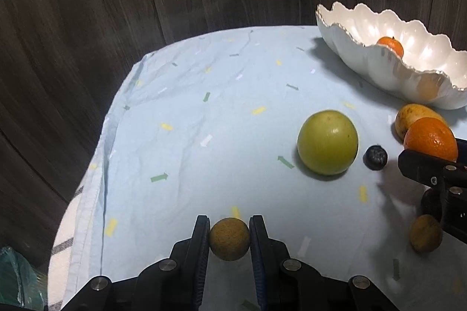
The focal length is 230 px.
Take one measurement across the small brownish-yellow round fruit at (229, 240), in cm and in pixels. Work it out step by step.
Physical size ~ 2.3 cm
Opposite edges: (226, 217), (233, 261)
Size in pixels = sqrt((233 - 226)**2 + (261 - 217)**2) = 45 px
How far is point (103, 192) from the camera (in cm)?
17.3
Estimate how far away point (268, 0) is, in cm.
48.9
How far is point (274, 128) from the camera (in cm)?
20.4
